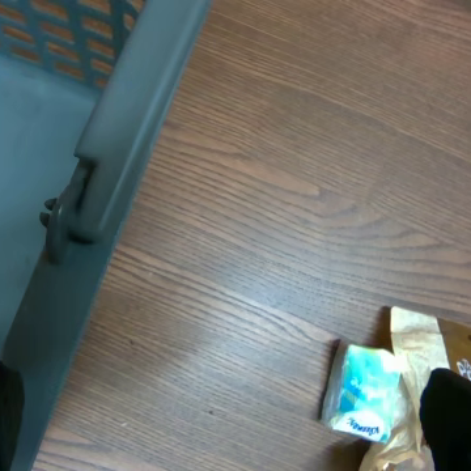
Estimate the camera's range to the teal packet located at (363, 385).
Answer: Approximately 35.2 centimeters.
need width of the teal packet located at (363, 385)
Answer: That'd be about 5.7 centimeters.
